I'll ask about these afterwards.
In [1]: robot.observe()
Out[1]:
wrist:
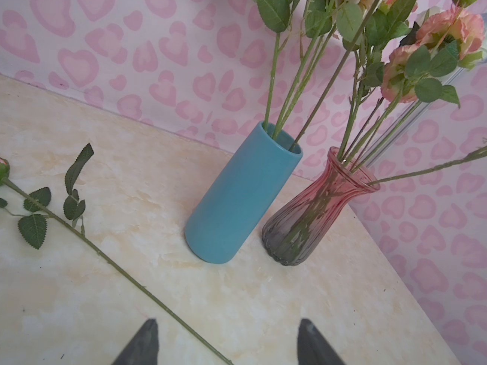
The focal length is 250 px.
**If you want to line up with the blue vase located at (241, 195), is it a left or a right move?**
right

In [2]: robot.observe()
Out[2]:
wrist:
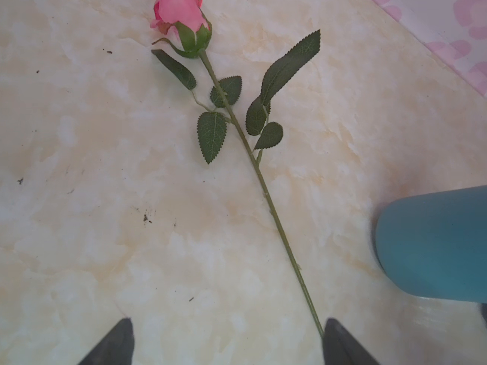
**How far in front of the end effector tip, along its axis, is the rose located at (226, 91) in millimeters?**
212 mm

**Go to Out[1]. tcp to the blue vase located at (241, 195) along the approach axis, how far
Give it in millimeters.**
236 mm

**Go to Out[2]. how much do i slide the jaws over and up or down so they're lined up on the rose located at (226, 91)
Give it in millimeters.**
right 4 mm, then up 56 mm

